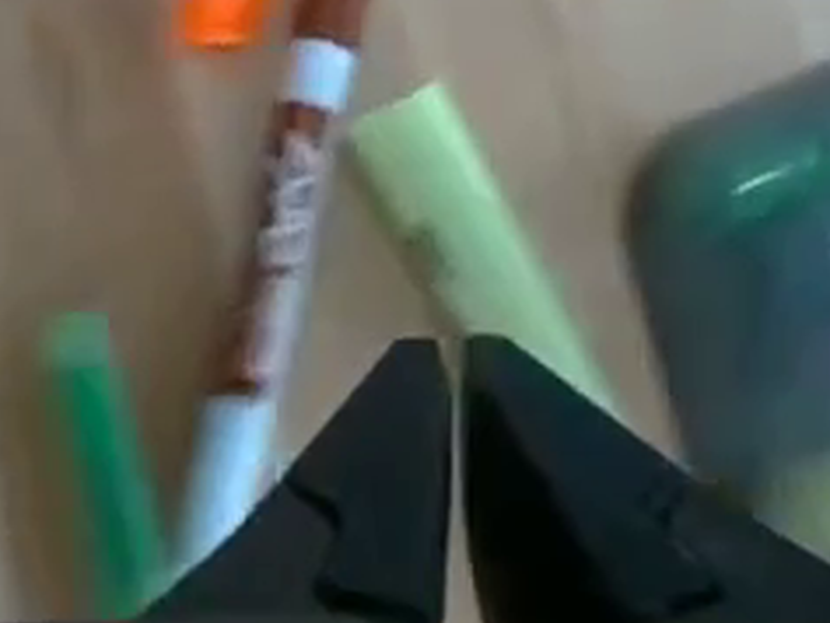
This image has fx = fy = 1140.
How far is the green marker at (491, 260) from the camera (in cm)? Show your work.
Actual span ~ 1.9 cm
Edges: (435, 292), (527, 241)
Apparent span = sqrt((527 - 435)**2 + (292 - 241)**2) = 105 px
Depth = focal length * actual span / apparent span = 1140 * 1.9 / 105 = 20.6 cm
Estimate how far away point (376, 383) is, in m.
0.092
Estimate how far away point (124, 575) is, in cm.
17.6
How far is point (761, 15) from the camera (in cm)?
23.9
